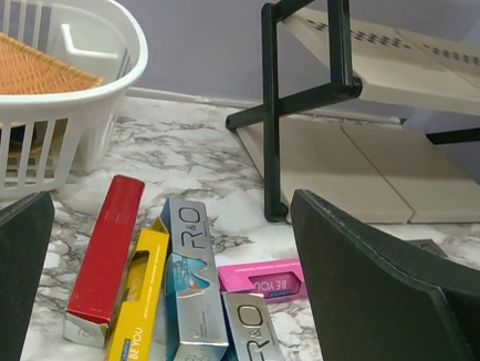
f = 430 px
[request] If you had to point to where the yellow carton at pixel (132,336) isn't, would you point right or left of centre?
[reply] right
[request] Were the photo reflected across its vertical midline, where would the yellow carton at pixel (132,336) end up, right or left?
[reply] right
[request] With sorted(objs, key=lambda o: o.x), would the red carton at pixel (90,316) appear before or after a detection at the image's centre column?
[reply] before
